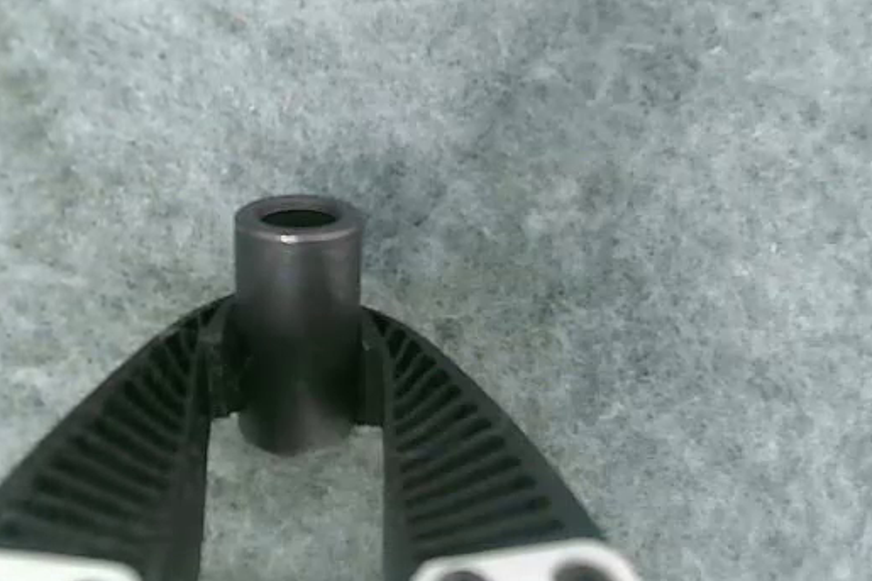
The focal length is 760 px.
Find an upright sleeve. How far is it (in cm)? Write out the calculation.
Position in the image: (297, 280)
Edges: (299, 195), (299, 453)
Apparent size = 453 − 195 = 258 px
True size ≈ 3.9 cm
Depth = focal length × true size ÷ apparent size = 760 × 3.9 ÷ 258 = 11.5 cm
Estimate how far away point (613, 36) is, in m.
0.149
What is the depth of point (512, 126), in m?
0.145
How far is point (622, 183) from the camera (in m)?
0.149
